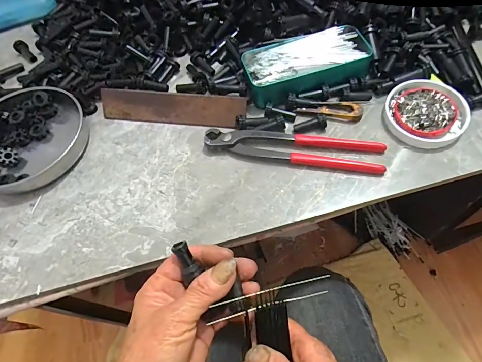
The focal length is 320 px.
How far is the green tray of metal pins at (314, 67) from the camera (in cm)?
39.3
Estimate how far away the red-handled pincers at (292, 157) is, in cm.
36.2
